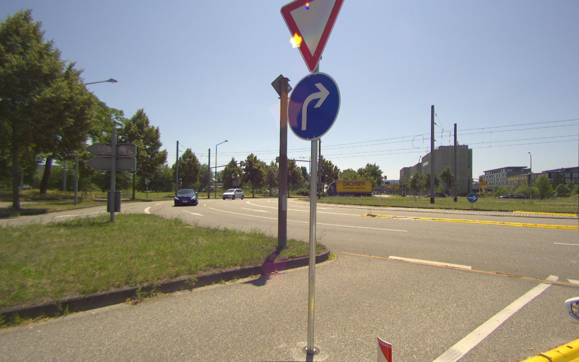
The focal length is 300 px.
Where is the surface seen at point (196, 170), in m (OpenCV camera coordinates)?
(-19.87, -2.48, 62.03)

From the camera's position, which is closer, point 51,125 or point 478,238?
point 478,238

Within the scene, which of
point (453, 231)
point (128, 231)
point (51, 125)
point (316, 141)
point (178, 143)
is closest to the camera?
point (316, 141)

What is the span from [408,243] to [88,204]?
2484 centimetres

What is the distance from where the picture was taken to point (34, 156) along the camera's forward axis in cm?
2203

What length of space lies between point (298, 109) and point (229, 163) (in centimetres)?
7058

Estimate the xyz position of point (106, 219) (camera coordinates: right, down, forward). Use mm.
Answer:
(-6972, 1328, 11194)

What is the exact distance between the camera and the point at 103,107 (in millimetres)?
37085

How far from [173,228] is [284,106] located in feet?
24.9

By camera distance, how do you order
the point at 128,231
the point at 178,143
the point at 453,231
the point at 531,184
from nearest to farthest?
the point at 128,231 < the point at 453,231 < the point at 178,143 < the point at 531,184

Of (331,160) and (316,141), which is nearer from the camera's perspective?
(316,141)

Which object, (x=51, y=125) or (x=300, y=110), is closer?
(x=300, y=110)

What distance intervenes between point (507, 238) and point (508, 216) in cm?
741

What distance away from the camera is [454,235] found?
29.6 feet

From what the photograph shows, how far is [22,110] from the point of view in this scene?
1673 centimetres

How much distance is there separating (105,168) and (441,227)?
12.6m

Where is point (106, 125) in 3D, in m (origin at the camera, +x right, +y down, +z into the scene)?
(-22.69, -6.77, 36.31)

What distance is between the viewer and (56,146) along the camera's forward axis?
20.7 m

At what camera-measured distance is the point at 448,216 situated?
44.1 ft

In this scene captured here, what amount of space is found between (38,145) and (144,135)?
20.4m

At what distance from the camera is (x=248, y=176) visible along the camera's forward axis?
209 ft

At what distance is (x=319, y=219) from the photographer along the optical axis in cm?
1335

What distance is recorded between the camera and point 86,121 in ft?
66.3
